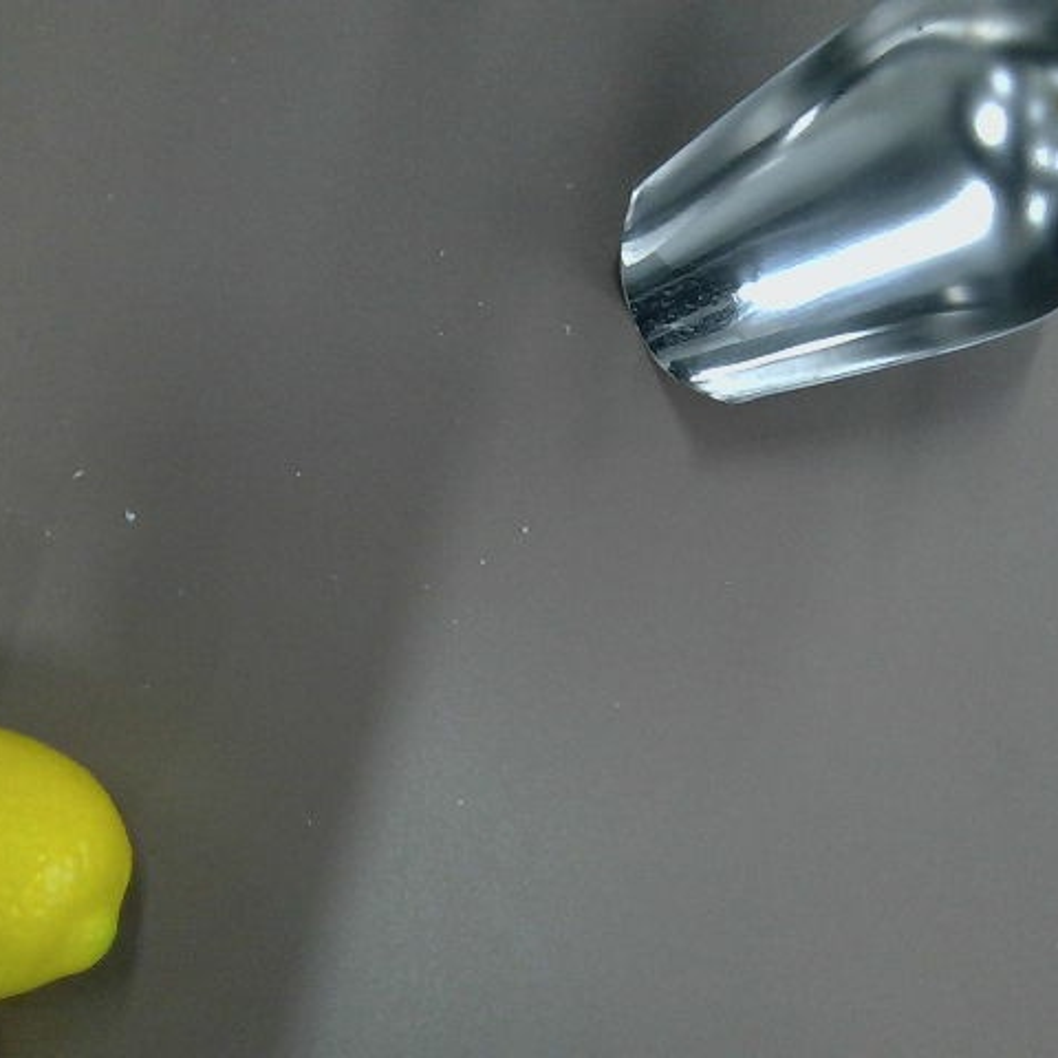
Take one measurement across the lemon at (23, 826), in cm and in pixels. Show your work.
Real size ≈ 6.6 cm
Endpoints: (23, 737), (23, 990)
Size in the image = 990 - 737 = 253 px
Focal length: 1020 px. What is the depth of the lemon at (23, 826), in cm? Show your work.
Depth = focal length · real size / size in the image = 1020 · 6.6 / 253 = 26.6 cm
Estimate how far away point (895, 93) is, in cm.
29.0
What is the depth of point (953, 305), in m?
0.294
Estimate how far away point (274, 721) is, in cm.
31.4
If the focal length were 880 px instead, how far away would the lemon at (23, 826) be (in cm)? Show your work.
Depth = focal length · real size / size in the image = 880 · 6.6 / 253 = 23.0 cm
